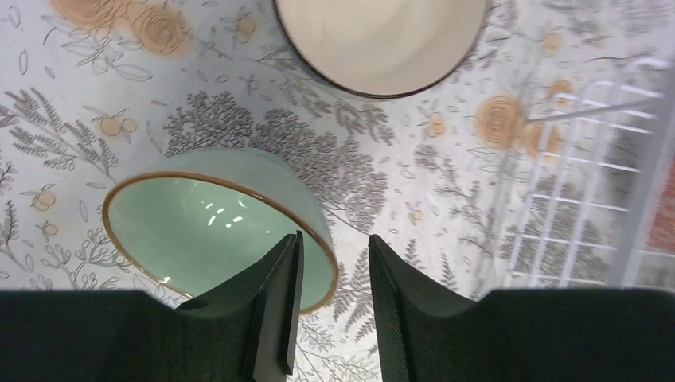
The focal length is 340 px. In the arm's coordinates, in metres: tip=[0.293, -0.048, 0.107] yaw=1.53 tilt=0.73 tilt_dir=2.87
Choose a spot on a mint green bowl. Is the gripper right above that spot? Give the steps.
Mint green bowl: pixel (191, 231)
Where the gripper would land: (309, 201)
Error right in the image ≈ -0.076 m
Error up in the image ≈ -0.016 m
Image right, in the arm's axes = (cos(yaw), sin(yaw)) = (cos(1.53), sin(1.53)) = (0.041, 0.999)
Image up, in the arm's axes = (-sin(yaw), cos(yaw)) = (-0.999, 0.041)
Move = error right · image right + error up · image up = -0.076 · (0.041, 0.999) + (-0.016) · (-0.999, 0.041) = (0.013, -0.077) m
Target = tip + move = (0.293, -0.048) + (0.013, -0.077) = (0.306, -0.125) m
Distance to move = √(0.013² + (-0.077)²) = 0.078 m
Lined up (within 0.02 m)? 0.078 ≥ 0.02, so no
